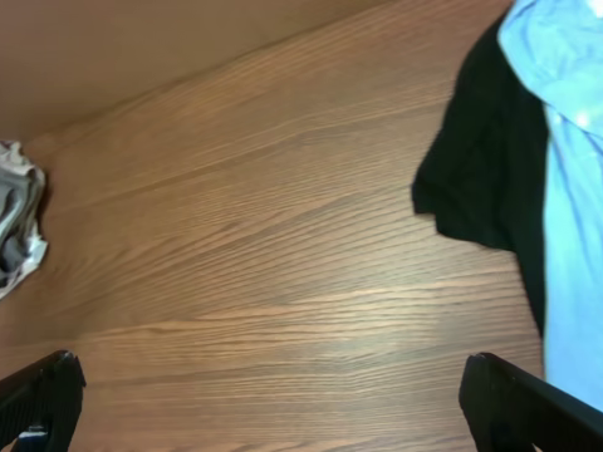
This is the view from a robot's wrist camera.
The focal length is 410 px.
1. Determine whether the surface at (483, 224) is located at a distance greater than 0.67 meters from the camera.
No
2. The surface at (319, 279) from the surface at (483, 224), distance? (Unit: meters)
They're about 0.196 meters apart.
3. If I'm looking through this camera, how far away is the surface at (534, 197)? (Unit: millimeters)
441 millimeters from the camera.
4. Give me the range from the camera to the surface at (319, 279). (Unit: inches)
Estimated at 20.2 inches.
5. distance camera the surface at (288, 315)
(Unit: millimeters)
Somewhere near 517 millimeters.
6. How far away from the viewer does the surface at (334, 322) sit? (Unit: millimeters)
498 millimeters.
